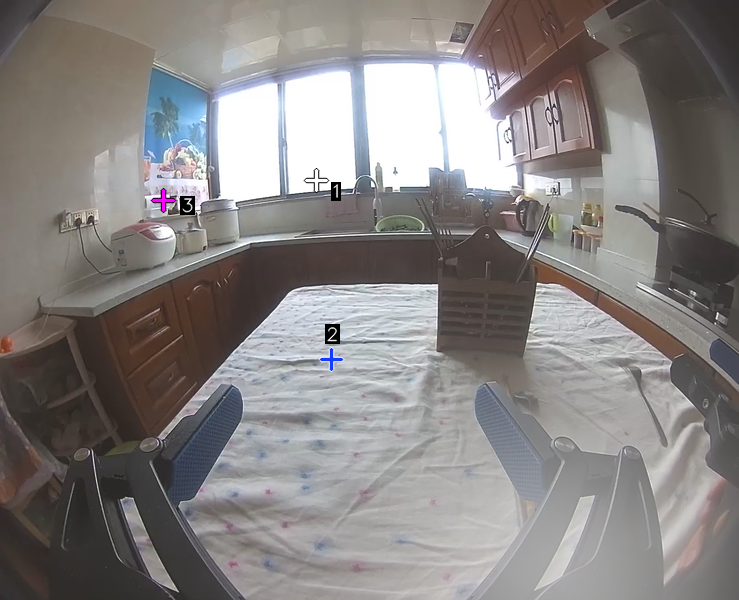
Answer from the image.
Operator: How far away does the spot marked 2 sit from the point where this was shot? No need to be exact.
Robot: Approximately 41 cm.
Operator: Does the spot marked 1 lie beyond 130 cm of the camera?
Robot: Yes.
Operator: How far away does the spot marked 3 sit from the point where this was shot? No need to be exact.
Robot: Approximately 148 cm.
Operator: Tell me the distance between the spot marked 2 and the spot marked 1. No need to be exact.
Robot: Approximately 212 cm.
